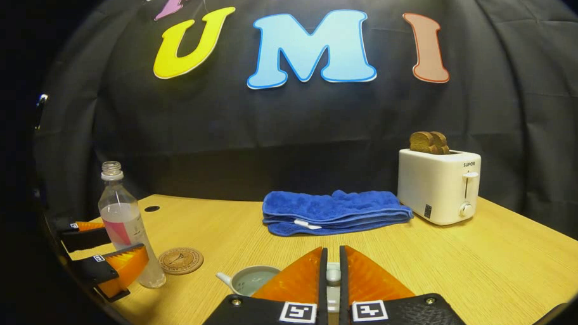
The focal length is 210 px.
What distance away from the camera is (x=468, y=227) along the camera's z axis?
27.1 cm

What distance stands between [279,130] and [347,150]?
0.692 feet

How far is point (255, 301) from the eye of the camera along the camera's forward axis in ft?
0.224

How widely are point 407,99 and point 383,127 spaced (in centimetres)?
13.2

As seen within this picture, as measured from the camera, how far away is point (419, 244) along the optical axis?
0.909 ft

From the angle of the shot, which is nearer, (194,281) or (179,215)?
(194,281)

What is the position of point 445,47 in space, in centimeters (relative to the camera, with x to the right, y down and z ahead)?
(52.7, -48.1, 44.7)

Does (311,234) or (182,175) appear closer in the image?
(311,234)

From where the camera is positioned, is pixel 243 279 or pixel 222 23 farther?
pixel 222 23

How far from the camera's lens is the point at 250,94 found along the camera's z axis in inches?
23.01

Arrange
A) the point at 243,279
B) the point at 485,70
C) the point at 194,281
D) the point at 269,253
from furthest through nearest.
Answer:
the point at 485,70
the point at 269,253
the point at 194,281
the point at 243,279

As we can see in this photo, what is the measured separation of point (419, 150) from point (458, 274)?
0.347 metres

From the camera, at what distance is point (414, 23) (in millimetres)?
451

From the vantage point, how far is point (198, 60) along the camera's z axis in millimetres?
545

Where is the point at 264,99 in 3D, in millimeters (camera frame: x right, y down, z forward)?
(-79, -213, 580)

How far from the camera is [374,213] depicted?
392 millimetres

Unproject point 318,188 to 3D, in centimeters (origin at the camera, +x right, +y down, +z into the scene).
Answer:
(8.8, 9.0, 60.5)

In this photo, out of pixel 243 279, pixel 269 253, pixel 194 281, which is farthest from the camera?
pixel 269 253

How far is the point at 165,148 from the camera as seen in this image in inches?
25.54

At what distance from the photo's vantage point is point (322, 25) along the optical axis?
1.677 feet

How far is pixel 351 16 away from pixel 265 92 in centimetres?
41.8

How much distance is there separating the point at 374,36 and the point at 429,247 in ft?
2.216

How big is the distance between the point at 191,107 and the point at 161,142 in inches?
7.34
